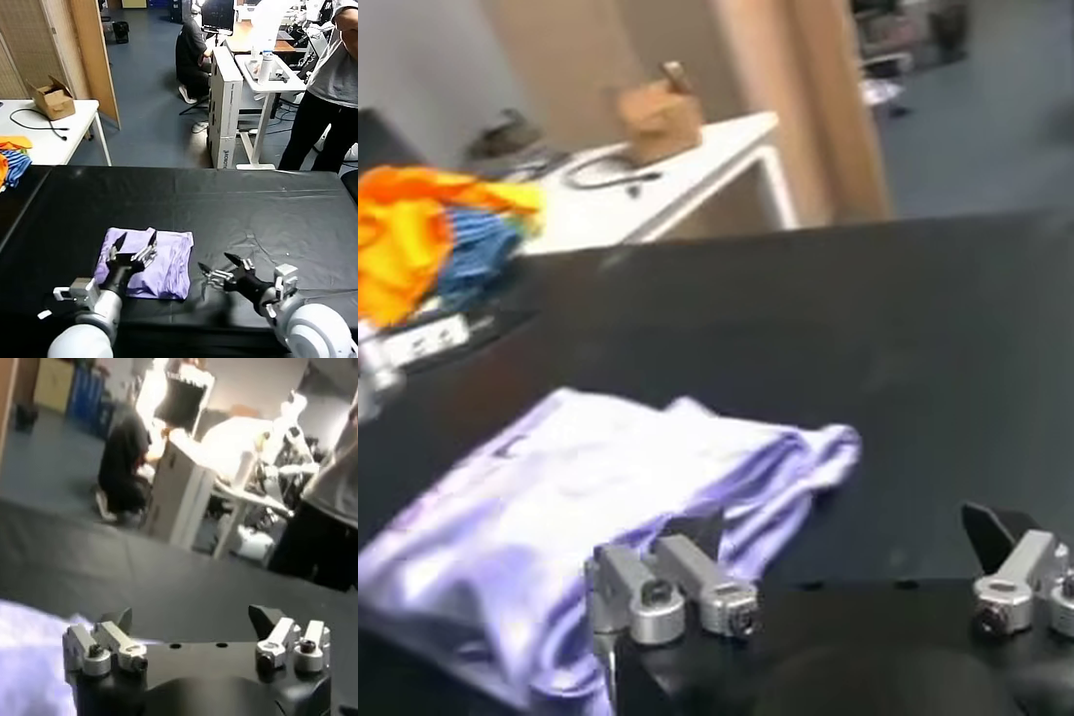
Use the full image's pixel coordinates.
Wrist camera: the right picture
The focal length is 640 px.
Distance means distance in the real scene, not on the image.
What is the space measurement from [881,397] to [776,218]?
1083mm

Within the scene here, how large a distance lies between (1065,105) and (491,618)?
363.1 centimetres

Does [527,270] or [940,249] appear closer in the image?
[940,249]

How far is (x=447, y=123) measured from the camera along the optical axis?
4270 mm

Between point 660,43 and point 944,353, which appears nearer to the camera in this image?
point 944,353

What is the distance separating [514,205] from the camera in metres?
1.063

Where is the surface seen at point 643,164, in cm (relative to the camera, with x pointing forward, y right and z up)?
(133.4, -14.0, 38.9)

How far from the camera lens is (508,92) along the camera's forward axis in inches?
178.90

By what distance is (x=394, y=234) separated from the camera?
98.1 centimetres

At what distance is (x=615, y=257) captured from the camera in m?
0.888

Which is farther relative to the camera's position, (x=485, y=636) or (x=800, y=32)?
(x=800, y=32)

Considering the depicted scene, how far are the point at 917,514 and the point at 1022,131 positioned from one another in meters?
3.267

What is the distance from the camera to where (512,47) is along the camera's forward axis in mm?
2599

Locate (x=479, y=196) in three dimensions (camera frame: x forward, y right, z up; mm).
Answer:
(1046, -354, 247)

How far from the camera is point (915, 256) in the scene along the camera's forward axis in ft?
1.886

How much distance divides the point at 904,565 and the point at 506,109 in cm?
480.3

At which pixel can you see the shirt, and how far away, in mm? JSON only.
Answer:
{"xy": [598, 497], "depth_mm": 375}

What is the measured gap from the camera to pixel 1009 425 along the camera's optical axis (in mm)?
354
